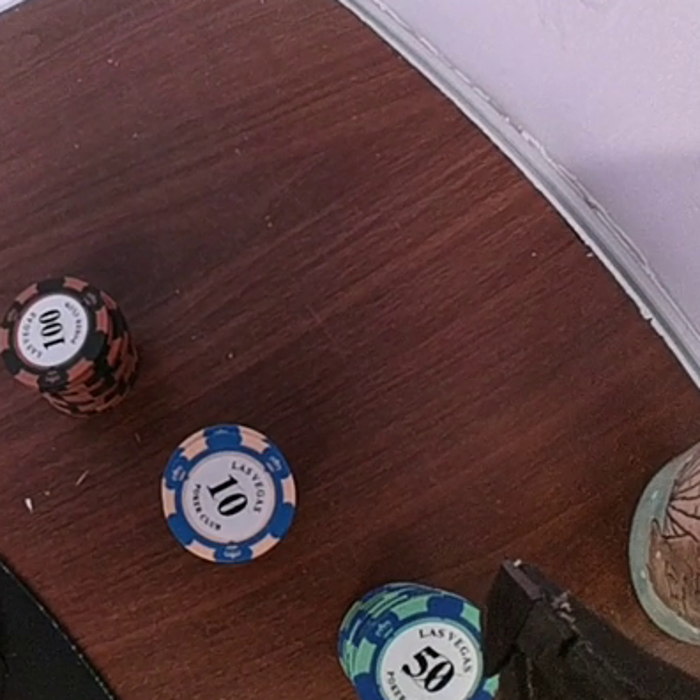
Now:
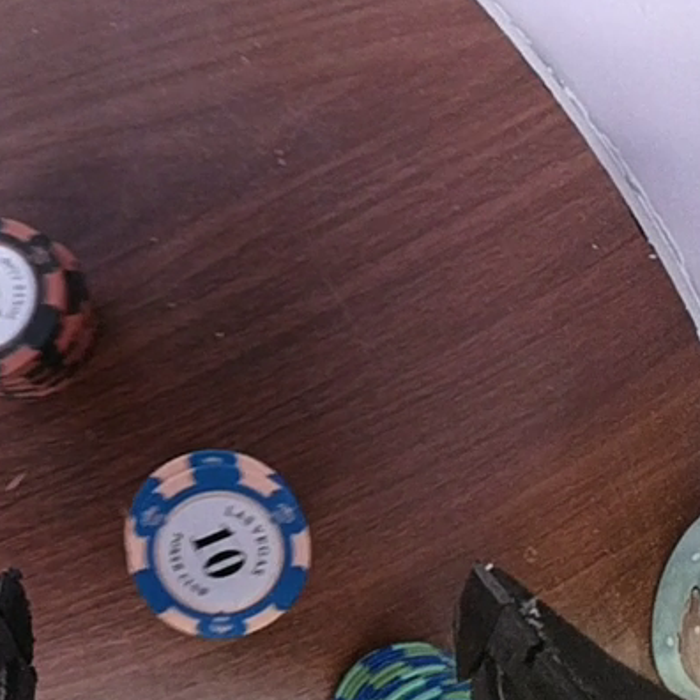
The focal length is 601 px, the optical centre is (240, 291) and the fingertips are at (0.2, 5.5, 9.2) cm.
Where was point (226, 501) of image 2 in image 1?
[231, 458]
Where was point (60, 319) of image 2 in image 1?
[108, 341]
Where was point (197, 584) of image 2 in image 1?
[213, 521]
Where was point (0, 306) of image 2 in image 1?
[65, 335]
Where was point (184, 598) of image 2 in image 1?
[204, 532]
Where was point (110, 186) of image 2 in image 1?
[142, 256]
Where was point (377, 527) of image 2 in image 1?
[364, 490]
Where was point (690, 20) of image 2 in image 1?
[601, 48]
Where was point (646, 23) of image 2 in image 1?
[569, 60]
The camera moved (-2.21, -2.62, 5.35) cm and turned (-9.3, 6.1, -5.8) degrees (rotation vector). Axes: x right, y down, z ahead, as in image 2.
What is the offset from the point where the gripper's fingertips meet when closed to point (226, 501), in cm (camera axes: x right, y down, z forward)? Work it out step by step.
Match in image 1: (231, 458)
Lens distortion: small
Without the rotation = (231, 458) rotated by (9.3, -6.1, 5.8) degrees = (156, 353)
Shift in y = 353 - 501 = -148 px
Pixels from centre = 353 - 291 = 62 px
Depth = (focal length * move down - pixels from centre * move ahead) / shift = (601 * (-2.62) - 62 * 5.35) / (-148) = (-1574.62 - 331.7) / (-148) = -1906.32 / (-148) = 12.9 cm
Right of the camera ~ -0.3 cm
Down from the camera ~ 4.7 cm
Offset = (right, down, depth) - fingertips = (-0.3, 4.7, 12.9) - (0.2, 5.5, 9.2) = (-0.5, -0.8, 3.7) cm
Is that point where the fingertips would close? no
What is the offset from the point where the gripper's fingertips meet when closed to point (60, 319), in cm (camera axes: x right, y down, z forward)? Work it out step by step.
Match in image 1: (108, 341)
Lens distortion: small
Without the rotation = (108, 341) rotated by (9.3, -6.1, 5.8) degrees = (39, 226)
Shift in y = 226 - 319 = -93 px
Pixels from centre = 226 - 291 = -65 px
Depth = (focal length * move down - pixels from centre * move ahead) / shift = (601 * (-2.62) - (-65) * 5.35) / (-93) = (-1574.62 - (-347.75)) / (-93) = -1226.87 / (-93) = 13.2 cm
Right of the camera = (x - centre x) * depth / focal length = (60 - 240) * 13.2 / 601 = -4.0 cm
Down from the camera = (y - centre y) * depth / focal length = (319 - 291) * 13.2 / 601 = 0.6 cm
Offset = (right, down, depth) - fingertips = (-4.0, 0.6, 13.2) - (0.2, 5.5, 9.2) = (-4.2, -4.9, 4.0) cm
Is that point where the fingertips would close? no
